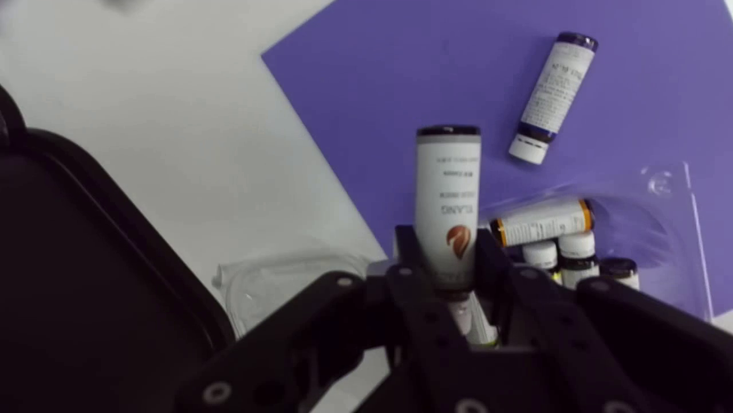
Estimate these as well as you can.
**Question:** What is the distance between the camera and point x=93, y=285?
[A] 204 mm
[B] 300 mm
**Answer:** B

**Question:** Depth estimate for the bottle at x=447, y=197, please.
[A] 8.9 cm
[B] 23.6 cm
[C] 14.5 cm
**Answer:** C

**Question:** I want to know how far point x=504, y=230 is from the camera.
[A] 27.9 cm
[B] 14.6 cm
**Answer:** A

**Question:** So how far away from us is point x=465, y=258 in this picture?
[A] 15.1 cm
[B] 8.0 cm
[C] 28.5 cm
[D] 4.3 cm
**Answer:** A

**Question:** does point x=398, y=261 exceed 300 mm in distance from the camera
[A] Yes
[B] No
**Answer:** B

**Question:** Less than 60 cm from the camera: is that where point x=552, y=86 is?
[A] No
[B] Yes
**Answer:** B

